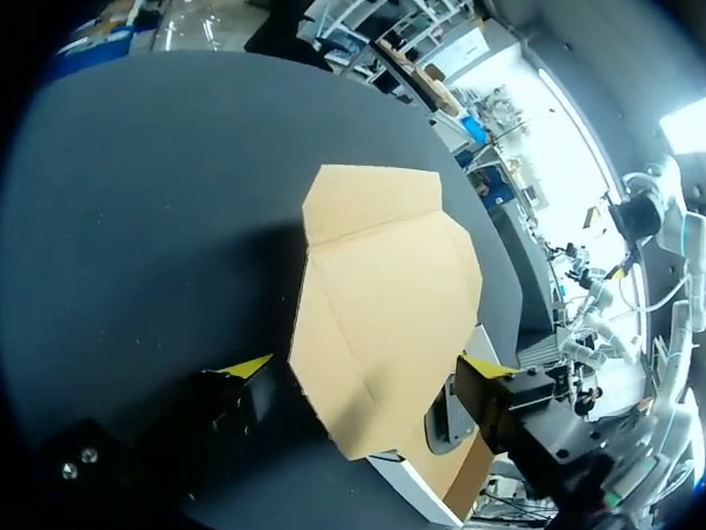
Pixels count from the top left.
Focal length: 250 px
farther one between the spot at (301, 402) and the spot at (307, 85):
The spot at (307, 85).
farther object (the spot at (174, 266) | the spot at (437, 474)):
The spot at (437, 474).
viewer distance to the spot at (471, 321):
0.250 metres.
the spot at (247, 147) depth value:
0.199 metres.
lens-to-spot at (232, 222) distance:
0.166 metres.
